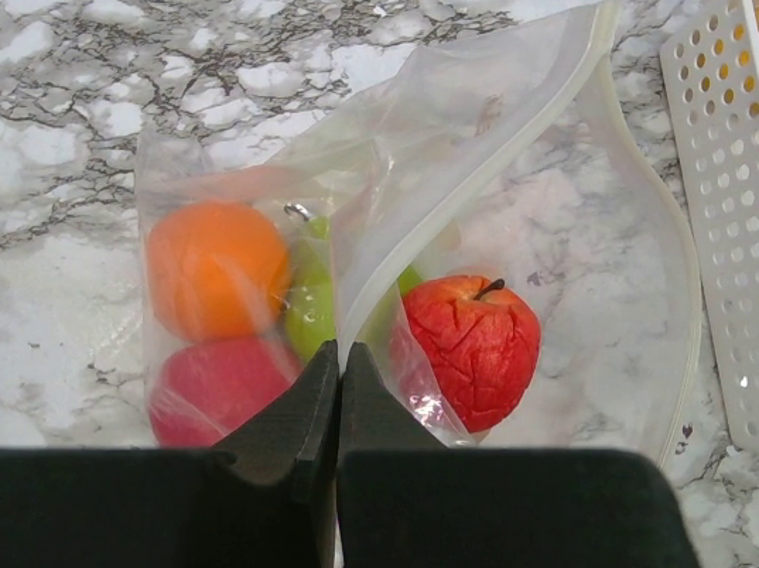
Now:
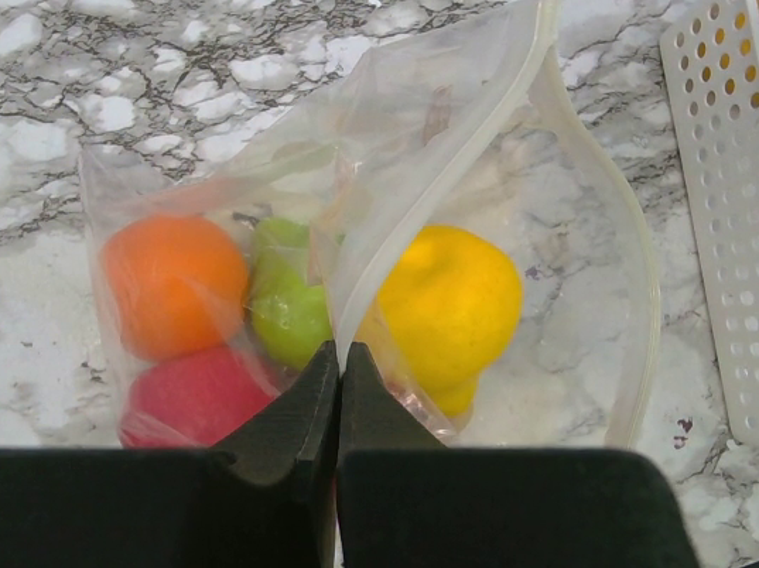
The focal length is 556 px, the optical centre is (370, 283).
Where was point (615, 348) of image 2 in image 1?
[616, 354]
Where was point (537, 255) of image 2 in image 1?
[539, 261]
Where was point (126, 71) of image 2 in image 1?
[135, 78]
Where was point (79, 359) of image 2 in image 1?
[86, 361]
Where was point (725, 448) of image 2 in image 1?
[725, 454]
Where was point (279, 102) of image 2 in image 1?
[284, 109]
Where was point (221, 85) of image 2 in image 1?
[228, 92]
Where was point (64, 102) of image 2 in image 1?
[74, 107]
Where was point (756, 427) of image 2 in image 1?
[756, 433]
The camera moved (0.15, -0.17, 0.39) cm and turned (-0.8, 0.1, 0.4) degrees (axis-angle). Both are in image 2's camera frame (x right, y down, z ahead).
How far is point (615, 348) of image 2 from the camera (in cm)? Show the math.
In image 1: (616, 354)
Lens distortion: small
With the camera's turn undone = (616, 354) rotated by (0.8, -0.1, -0.4) degrees = (615, 344)
Disparity in y = 344 - 348 = -4 px, too small to triangulate
Estimated depth: about 34.4 cm
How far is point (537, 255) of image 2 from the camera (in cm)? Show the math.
In image 1: (539, 261)
Lens distortion: small
With the camera's turn undone = (539, 261) rotated by (0.8, -0.1, -0.4) degrees = (538, 252)
Disparity in y = 252 - 255 = -3 px, too small to triangulate
Estimated depth: about 34.4 cm
